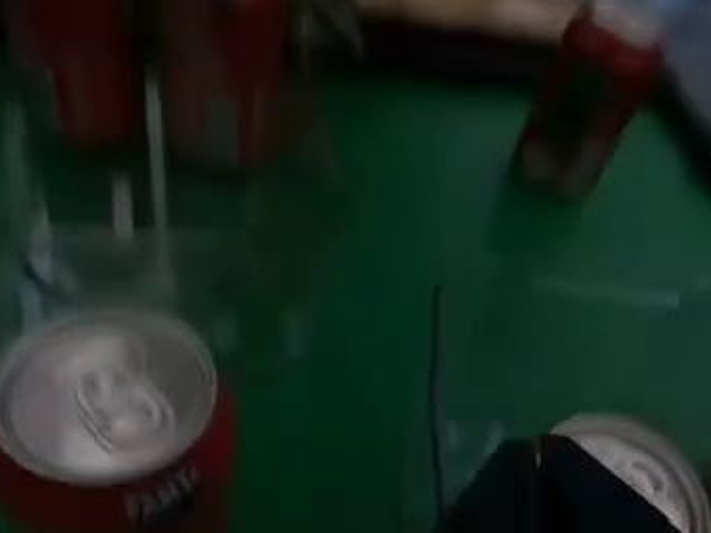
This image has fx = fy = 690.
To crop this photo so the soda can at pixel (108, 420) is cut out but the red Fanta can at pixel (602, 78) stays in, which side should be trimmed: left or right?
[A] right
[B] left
[B]

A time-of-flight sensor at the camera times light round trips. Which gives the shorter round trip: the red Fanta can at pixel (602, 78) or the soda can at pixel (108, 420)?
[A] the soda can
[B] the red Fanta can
[A]

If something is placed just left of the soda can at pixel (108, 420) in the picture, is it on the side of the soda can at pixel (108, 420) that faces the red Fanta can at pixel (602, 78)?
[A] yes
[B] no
[B]

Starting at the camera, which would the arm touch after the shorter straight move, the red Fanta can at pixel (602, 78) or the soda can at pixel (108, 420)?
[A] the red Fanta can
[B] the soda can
[B]

